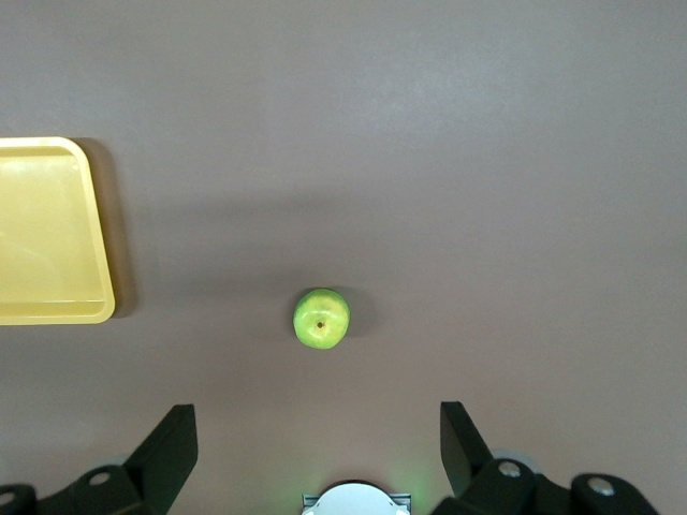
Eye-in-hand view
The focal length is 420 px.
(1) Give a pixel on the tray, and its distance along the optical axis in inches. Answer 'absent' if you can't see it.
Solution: column 44, row 237, 24in
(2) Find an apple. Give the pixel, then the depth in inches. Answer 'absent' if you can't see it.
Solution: column 321, row 318, 22in
